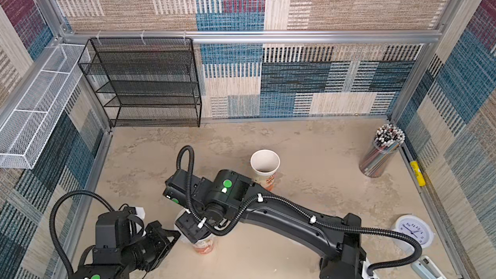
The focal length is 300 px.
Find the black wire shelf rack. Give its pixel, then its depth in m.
(139, 81), 1.125 m
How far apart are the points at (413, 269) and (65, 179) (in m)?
1.099
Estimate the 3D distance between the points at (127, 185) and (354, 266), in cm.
81.6
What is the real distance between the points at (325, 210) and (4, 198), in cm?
89.4
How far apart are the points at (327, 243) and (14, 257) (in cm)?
77.0
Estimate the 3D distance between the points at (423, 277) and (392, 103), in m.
0.679
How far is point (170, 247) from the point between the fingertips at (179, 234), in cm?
8.0
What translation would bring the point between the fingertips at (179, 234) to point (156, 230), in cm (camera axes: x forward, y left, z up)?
-9.5, 3.1, 3.5
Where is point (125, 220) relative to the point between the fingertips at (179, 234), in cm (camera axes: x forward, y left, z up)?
-17.0, 7.0, 7.5
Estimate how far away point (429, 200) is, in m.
1.050
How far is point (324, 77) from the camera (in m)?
1.131
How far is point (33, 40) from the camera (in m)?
0.843
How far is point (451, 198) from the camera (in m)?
0.951
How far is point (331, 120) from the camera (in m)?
1.238
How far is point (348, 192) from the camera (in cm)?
101.5
